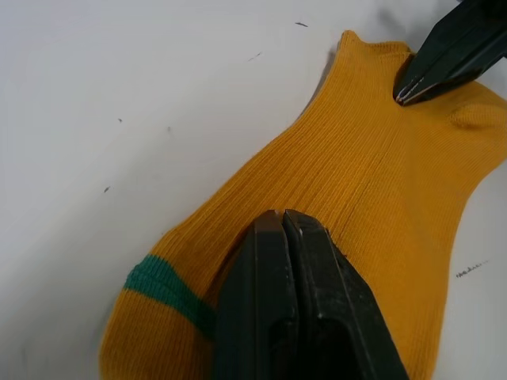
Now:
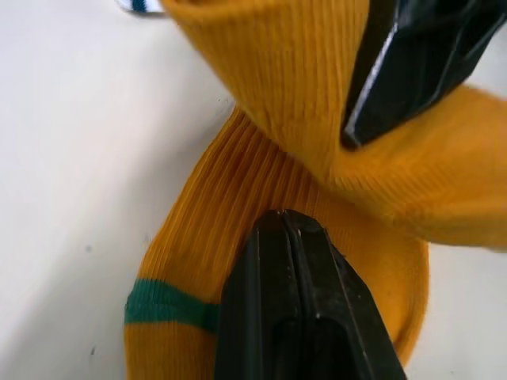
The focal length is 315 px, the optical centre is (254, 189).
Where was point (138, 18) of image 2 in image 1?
out of view
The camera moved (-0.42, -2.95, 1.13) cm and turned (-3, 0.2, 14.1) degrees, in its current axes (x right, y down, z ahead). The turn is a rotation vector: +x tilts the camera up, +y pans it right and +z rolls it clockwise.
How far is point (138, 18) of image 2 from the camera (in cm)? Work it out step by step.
In image 1: out of view, so can't triangulate
Depth ≈ 16.1 cm
